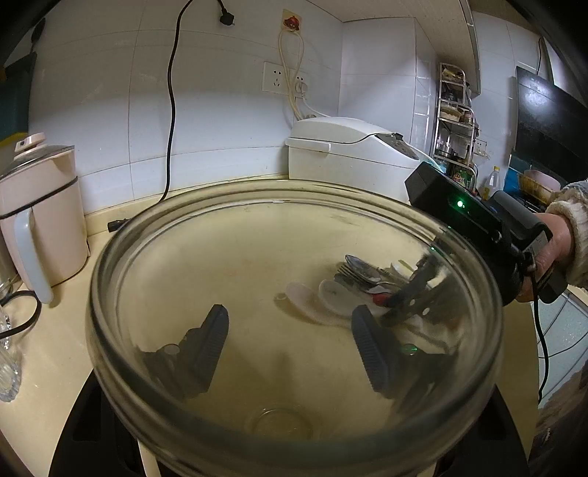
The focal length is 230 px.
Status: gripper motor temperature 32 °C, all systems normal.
Q: Measure how much further back the surface at (x=176, y=82) is relative to the surface at (x=456, y=193). Measure in cm. Just the number.
A: 22.6
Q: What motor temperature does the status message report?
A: 32 °C
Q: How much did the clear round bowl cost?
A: Can't tell from the photo.
Q: Figure out the depth difference between the point @ (x=348, y=154) and the closer surface at (x=235, y=334)
Measure in cm. Just the number.
A: 21.2
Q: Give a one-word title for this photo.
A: Kitchen
Q: Can you tell how far the surface at (x=387, y=309) is from the camera? Measure in cm. Just the number.
A: 21.5
Q: From the camera, how far is the surface at (x=315, y=357)? Measure in cm. Just the number.
A: 17.8
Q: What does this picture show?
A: A clear round bowl is held close to the camera above a countertop with some utensils on it, while a person's hand holds a black device on the right.
